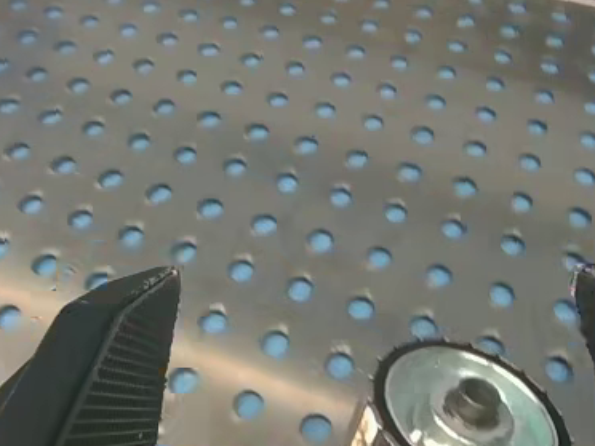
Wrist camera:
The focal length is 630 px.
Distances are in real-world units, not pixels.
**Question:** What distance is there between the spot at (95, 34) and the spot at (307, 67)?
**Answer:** about 0.080 m

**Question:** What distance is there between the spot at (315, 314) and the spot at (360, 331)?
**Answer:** about 0.012 m

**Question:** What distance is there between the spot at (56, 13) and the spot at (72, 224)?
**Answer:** about 0.108 m

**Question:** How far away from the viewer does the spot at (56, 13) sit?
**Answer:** about 0.242 m

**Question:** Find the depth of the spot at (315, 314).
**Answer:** about 0.162 m

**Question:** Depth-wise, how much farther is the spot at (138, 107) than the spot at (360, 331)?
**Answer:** about 0.048 m

